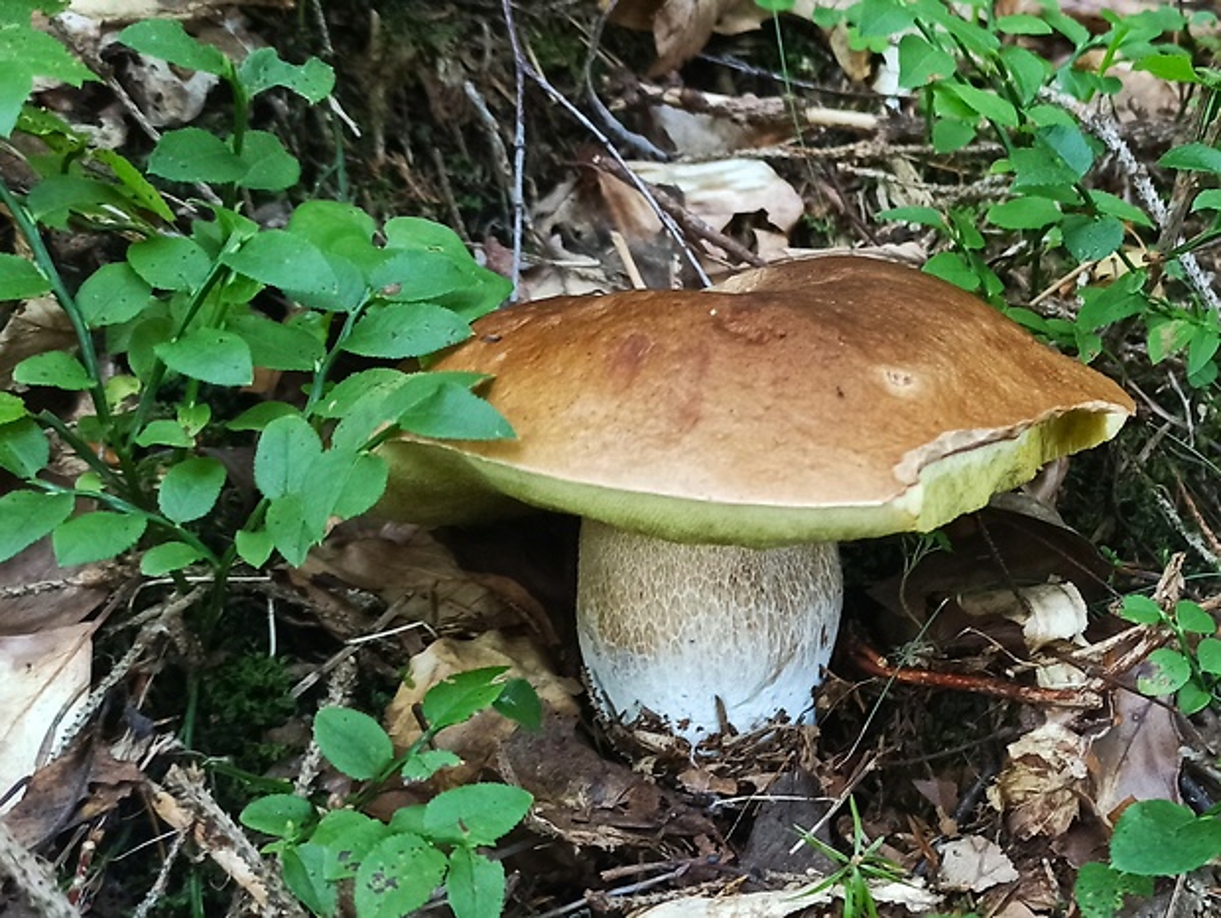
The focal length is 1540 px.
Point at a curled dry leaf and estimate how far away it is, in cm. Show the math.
Location: (483, 723)
Endpoints: (390, 733), (550, 668)
Size in the image = √((550 − 390)² + (733 − 668)²) = 173 px
True size ≈ 3.7 cm
Depth = focal length × true size / size in the image = 1540 × 3.7 / 173 = 32.9 cm
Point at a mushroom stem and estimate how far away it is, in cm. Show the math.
Location: (706, 629)
Endpoints: (578, 619), (834, 639)
Size in the image = √((834 − 578)² + (639 − 619)²) = 257 px
True size ≈ 5.4 cm
Depth = focal length × true size / size in the image = 1540 × 5.4 / 257 = 32.4 cm
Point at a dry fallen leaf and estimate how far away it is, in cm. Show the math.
Location: (975, 865)
Endpoints: (942, 863), (1015, 867)
Size in the image = √((1015 − 942)² + (867 − 863)²) = 73 px
True size ≈ 1.4 cm
Depth = focal length × true size / size in the image = 1540 × 1.4 / 73 = 29.5 cm
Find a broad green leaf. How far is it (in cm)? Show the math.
Location: (404, 331)
Endpoints: (343, 341), (469, 326)
Size in the image = √((469 − 343)² + (341 − 326)²) = 127 px
True size ≈ 2.4 cm
Depth = focal length × true size / size in the image = 1540 × 2.4 / 127 = 29.1 cm
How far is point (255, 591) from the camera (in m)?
0.341
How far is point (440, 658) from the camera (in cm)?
33.7
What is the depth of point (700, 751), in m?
0.328
